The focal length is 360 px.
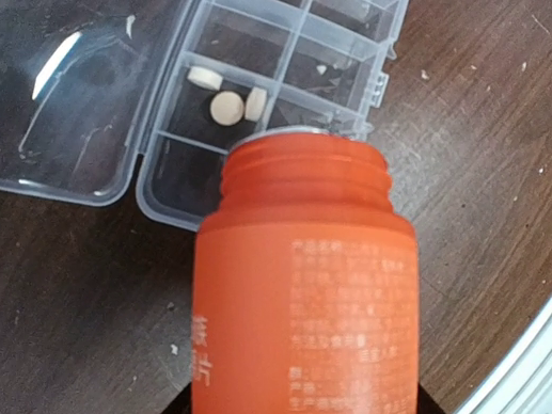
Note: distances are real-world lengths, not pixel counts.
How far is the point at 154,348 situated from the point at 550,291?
0.22m

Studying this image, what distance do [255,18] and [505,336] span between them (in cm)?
20.2

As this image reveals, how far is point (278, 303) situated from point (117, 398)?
12.0 cm

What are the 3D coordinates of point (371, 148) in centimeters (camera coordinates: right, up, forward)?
(2.1, 1.3, 7.6)

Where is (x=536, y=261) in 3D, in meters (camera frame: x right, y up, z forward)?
(0.144, -0.030, 0.161)

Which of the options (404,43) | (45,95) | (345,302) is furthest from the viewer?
(404,43)

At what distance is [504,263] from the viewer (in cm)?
15.6

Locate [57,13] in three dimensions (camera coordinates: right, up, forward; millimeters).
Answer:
(-81, 71, 103)

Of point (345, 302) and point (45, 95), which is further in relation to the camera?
point (45, 95)

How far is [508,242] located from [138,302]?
173mm

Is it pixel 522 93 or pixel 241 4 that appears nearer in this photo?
pixel 241 4

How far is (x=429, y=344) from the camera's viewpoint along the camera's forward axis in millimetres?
155

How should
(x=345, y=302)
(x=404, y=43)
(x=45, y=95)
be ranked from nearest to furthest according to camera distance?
1. (x=345, y=302)
2. (x=45, y=95)
3. (x=404, y=43)

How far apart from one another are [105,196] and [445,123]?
13.7 centimetres

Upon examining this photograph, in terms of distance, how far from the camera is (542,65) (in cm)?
14.2

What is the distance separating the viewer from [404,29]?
0.13m

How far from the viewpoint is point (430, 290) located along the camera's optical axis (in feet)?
0.49

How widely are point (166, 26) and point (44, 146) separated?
61 mm

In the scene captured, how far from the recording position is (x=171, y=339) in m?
0.13

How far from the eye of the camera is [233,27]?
11.1 cm

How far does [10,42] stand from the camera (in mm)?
101

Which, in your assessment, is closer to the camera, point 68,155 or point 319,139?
point 319,139

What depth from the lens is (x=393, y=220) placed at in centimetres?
6.7
